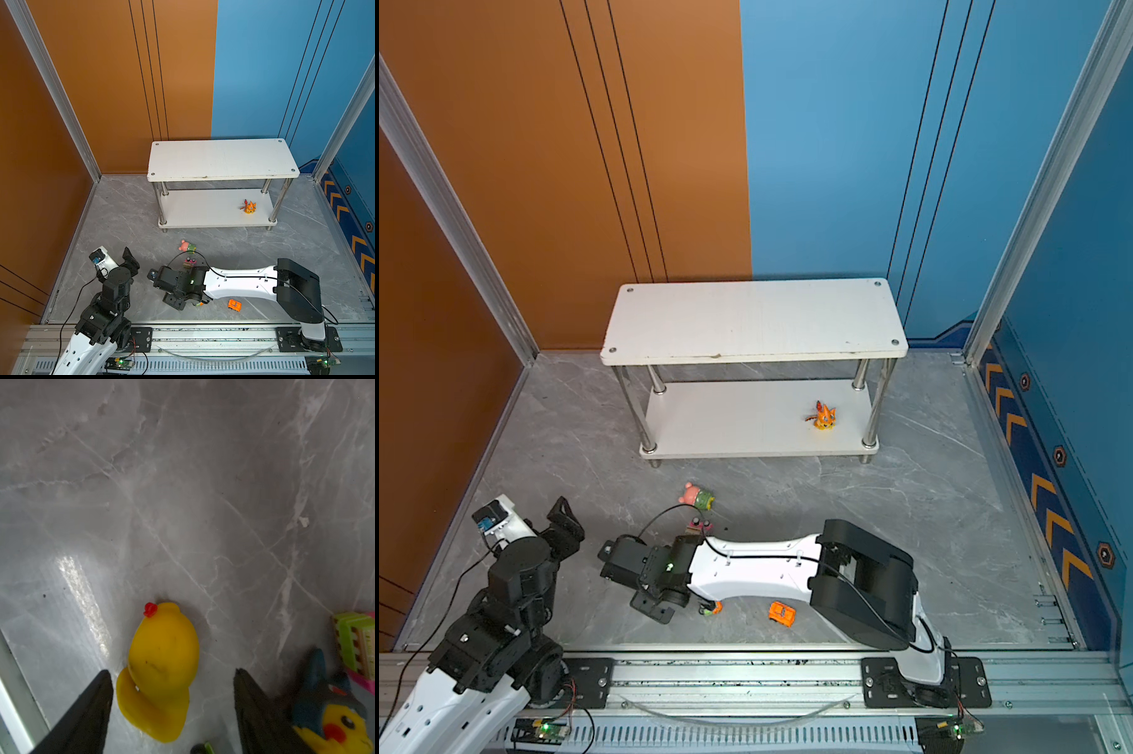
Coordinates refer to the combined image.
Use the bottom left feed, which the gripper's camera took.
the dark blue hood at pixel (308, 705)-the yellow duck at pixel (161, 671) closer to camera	The yellow duck
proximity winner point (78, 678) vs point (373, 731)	Point (78, 678)
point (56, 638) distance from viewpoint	121 millimetres
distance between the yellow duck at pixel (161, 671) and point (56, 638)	71 millimetres
